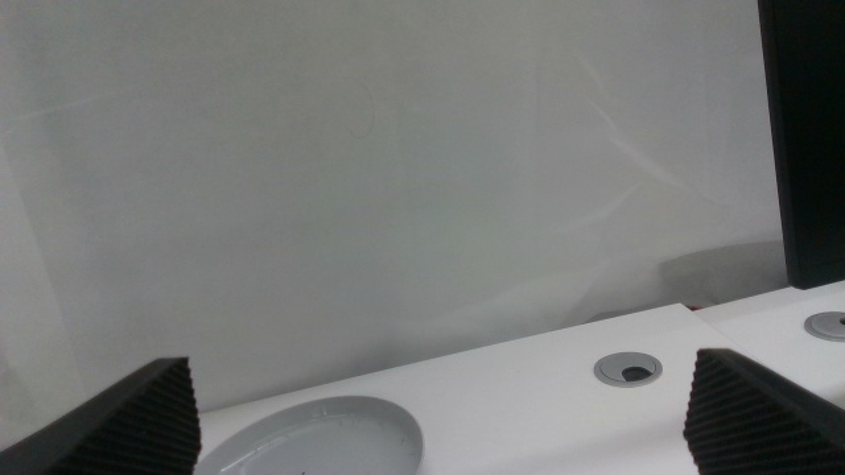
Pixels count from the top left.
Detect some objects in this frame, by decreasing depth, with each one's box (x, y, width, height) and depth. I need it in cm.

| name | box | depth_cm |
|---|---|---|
| gray plate | [194, 396, 228, 79] | 50.2 |
| black monitor | [759, 0, 86, 289] | 38.8 |

